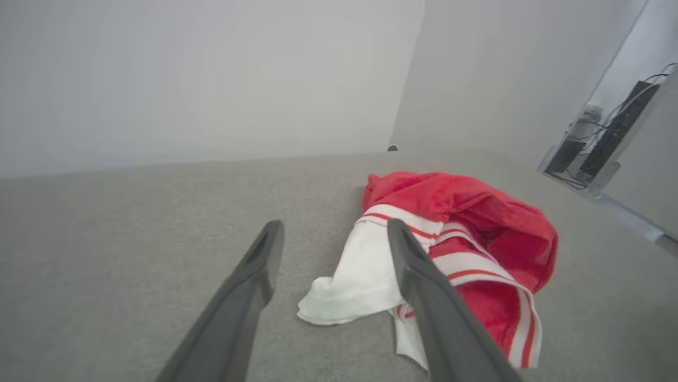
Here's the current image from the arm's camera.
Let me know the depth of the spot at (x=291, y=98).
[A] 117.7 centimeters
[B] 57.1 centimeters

[B] 57.1 centimeters

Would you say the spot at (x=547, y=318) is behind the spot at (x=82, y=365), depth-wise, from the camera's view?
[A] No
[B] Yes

[B] Yes

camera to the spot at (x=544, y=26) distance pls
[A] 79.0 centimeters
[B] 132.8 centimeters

[A] 79.0 centimeters

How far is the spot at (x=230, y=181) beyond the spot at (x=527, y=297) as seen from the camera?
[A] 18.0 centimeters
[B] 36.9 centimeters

[A] 18.0 centimeters

